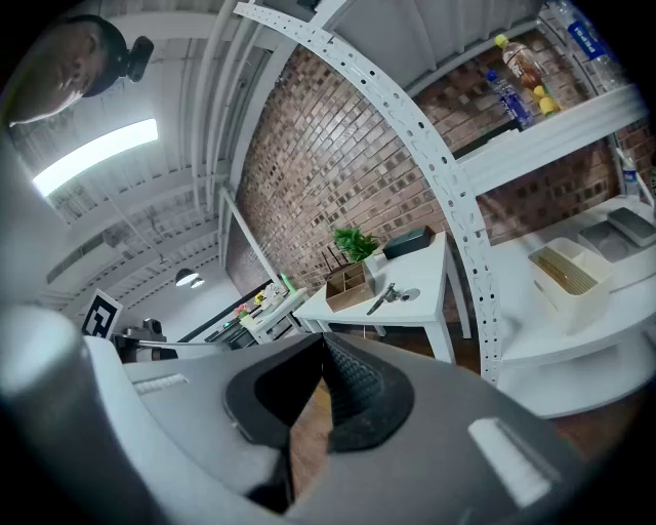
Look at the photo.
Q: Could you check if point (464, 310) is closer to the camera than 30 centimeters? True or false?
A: False
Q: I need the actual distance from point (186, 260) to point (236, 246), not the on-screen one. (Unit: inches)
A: 87.4 inches
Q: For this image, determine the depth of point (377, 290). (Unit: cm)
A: 59.9 centimeters
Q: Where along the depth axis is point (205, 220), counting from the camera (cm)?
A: 298.9 centimeters
